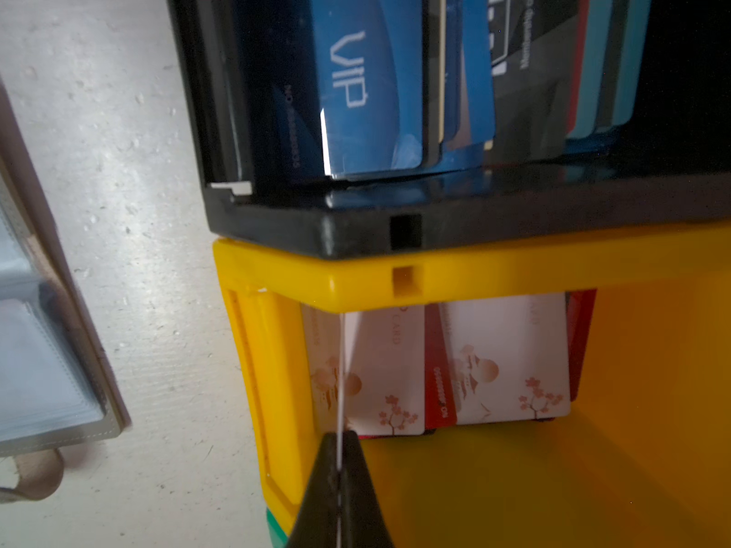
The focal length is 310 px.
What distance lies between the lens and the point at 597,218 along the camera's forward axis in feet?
0.23

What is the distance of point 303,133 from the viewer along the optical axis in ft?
0.38

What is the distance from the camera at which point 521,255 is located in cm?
6.8

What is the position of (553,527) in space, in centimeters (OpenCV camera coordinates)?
(7.1, 9.1, 12.3)

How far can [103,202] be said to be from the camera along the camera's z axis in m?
0.12

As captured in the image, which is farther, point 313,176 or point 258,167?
point 313,176

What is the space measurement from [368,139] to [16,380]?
183 mm

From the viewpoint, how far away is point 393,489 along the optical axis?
0.446ft

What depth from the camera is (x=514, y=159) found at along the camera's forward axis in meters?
0.12

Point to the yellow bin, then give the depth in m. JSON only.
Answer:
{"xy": [487, 279], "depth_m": 0.069}

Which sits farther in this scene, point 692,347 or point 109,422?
point 109,422

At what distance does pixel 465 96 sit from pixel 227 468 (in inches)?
8.21

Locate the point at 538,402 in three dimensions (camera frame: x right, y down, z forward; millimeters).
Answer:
(82, 58, 154)

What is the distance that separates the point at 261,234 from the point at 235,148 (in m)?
0.03

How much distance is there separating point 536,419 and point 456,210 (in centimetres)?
15.1

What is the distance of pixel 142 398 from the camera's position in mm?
151

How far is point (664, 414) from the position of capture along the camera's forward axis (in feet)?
0.43

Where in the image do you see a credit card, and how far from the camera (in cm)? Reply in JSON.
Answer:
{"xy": [339, 379], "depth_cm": 14.4}

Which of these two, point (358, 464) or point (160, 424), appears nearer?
point (358, 464)

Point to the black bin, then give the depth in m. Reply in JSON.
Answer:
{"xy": [345, 227], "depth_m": 0.062}
